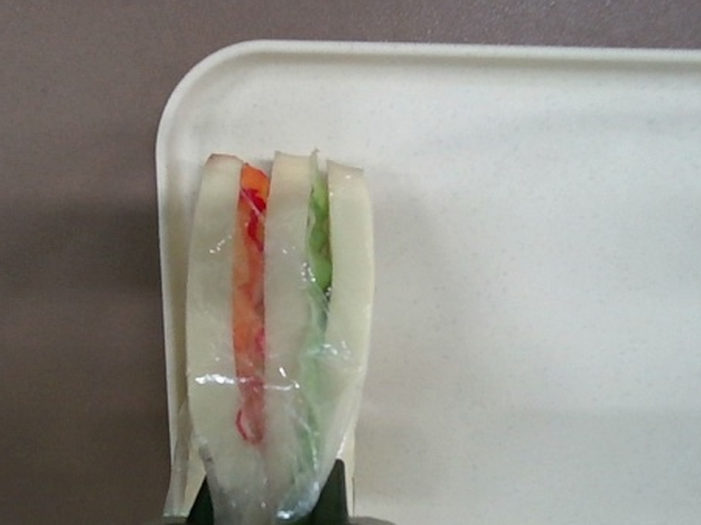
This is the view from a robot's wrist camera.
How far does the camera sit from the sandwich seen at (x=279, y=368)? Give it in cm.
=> 12.9 cm.
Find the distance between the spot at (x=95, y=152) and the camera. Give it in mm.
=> 198 mm.
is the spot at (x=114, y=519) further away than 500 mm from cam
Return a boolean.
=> False
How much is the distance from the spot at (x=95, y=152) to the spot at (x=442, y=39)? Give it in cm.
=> 11.7 cm.
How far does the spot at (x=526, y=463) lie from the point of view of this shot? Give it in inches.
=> 8.3 in.
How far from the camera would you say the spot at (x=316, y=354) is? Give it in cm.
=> 13.2 cm.
